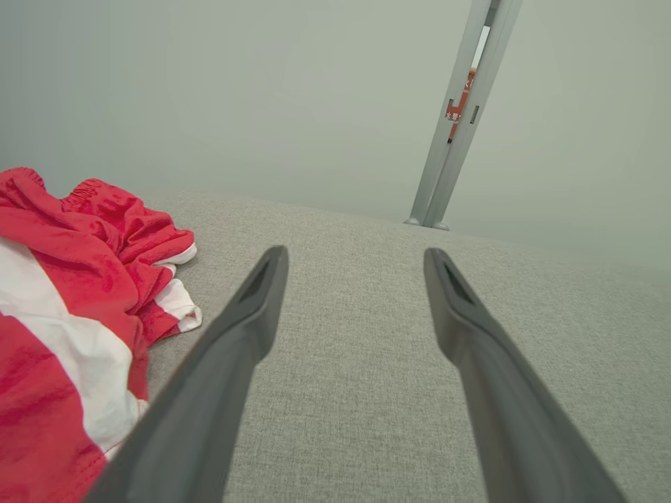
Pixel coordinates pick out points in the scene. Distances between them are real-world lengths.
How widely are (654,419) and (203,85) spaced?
2.547 feet

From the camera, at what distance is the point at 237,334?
7.5 cm

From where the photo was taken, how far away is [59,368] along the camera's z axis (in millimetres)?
182

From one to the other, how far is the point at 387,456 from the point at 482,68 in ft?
2.181

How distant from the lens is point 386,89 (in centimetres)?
63.6

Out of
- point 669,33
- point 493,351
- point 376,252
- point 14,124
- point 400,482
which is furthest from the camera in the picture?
point 14,124

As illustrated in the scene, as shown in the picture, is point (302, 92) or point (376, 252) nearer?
point (376, 252)

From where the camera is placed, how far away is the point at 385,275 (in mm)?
338

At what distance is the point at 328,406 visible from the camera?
0.712 feet

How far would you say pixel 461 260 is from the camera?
391mm

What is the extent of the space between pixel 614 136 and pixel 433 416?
754mm

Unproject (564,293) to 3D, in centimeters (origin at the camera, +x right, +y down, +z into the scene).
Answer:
(25.0, 4.5, 36.3)

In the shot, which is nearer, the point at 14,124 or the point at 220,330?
the point at 220,330

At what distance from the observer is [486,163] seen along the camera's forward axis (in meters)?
0.705

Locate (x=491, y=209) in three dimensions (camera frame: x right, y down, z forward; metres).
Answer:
(0.352, -0.094, 0.759)

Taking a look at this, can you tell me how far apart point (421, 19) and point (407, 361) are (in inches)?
23.37

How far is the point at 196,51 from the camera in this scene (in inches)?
24.27

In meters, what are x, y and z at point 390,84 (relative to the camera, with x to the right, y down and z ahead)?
(0.104, -0.316, 0.632)

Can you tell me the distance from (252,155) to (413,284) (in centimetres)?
51.3

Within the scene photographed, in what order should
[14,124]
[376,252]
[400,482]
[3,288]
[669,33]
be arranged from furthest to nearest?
[14,124]
[669,33]
[376,252]
[3,288]
[400,482]

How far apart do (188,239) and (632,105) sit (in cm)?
83.1

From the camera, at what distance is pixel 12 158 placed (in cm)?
73.3

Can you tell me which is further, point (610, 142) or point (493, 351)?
point (610, 142)
